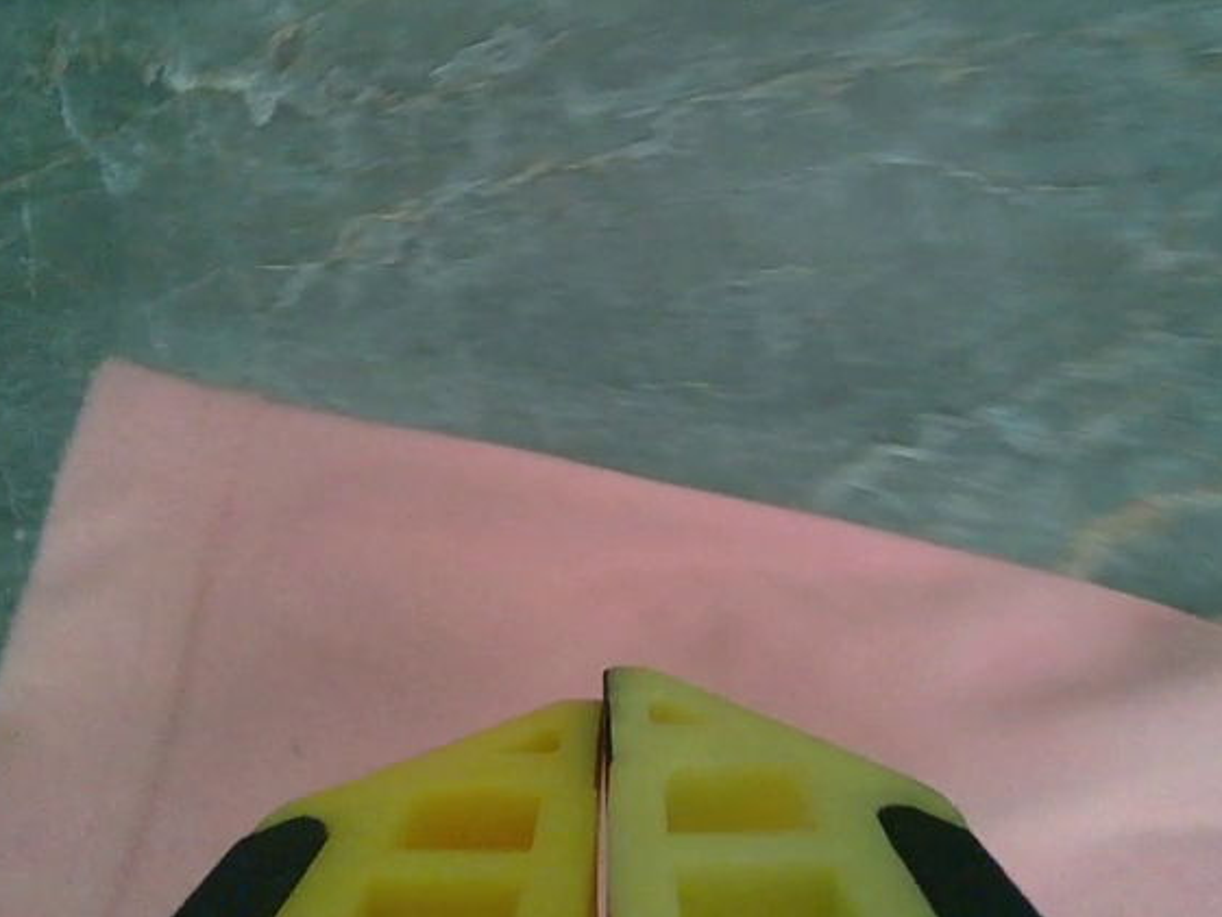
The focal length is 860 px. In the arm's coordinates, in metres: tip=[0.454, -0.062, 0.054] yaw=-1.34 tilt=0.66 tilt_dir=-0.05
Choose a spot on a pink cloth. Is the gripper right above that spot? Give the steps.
Pink cloth: at (282, 602)
Going straight down, the gripper lands at: (551, 667)
Gap right in the picture ≈ -0.041 m
Gap up in the picture ≈ 0.011 m
Picture right, in the arm's axes = (cos(yaw), sin(yaw)) = (cos(-1.34), sin(-1.34)) = (0.229, -0.973)
Picture up, in the arm's axes = (-sin(yaw), cos(yaw)) = (0.973, 0.229)
Move = gap right × picture right + gap up × picture up = -0.041 × (0.229, -0.973) + 0.011 × (0.973, 0.229) = (0.001, 0.042) m
New position = tip + move = (0.454, -0.062) + (0.001, 0.042) = (0.455, -0.020) m
Length of the move = √(0.001² + 0.042²) = 0.042 m
Lined up (within 0.02 m)? 0.042 ≥ 0.02, so no
